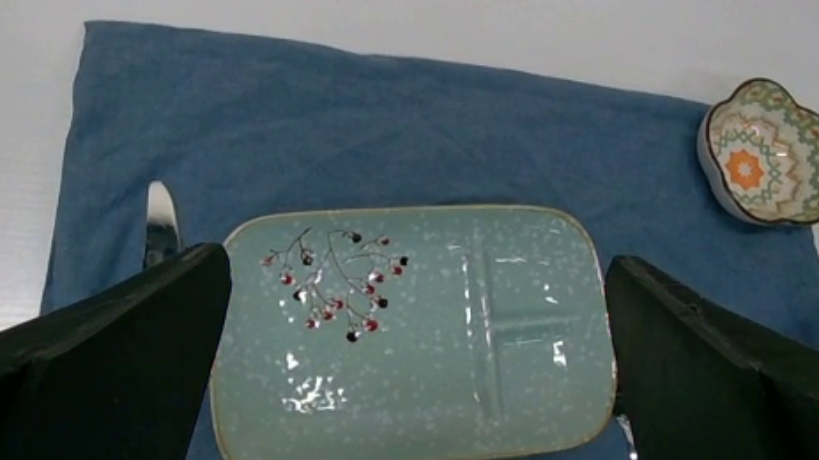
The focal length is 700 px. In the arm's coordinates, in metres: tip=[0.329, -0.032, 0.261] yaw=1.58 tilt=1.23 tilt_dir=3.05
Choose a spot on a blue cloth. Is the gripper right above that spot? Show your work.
Blue cloth: pixel (255, 126)
Going straight down, the gripper lands at: (320, 360)
Offset right in the picture ≈ -0.045 m
Offset up in the picture ≈ 0.129 m
Picture right, in the arm's axes = (cos(yaw), sin(yaw)) = (cos(1.58), sin(1.58)) = (-0.009, 1.000)
Picture up, in the arm's axes = (-sin(yaw), cos(yaw)) = (-1.000, -0.009)
Move = offset right · picture right + offset up · picture up = -0.045 · (-0.009, 1.000) + 0.129 · (-1.000, -0.009) = (-0.129, -0.046) m
New position = tip + move = (0.329, -0.032) + (-0.129, -0.046) = (0.200, -0.078) m
Distance to move = √((-0.129)² + (-0.046)²) = 0.137 m
Lined up (within 0.02 m)? 0.137 ≥ 0.02, so no
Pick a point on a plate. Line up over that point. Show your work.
Plate: pixel (404, 338)
Going straight down, the gripper lands at: (320, 360)
Offset right in the picture ≈ 0.045 m
Offset up in the picture ≈ 0.013 m
Picture right, in the arm's axes = (cos(yaw), sin(yaw)) = (cos(1.58), sin(1.58)) = (-0.009, 1.000)
Picture up, in the arm's axes = (-sin(yaw), cos(yaw)) = (-1.000, -0.009)
Move = offset right · picture right + offset up · picture up = 0.045 · (-0.009, 1.000) + 0.013 · (-1.000, -0.009) = (-0.013, 0.045) m
New position = tip + move = (0.329, -0.032) + (-0.013, 0.045) = (0.316, 0.013) m
Distance to move = √((-0.013)² + 0.045²) = 0.047 m
Lined up to begin with (within 0.02 m)? 0.047 ≥ 0.02, so no
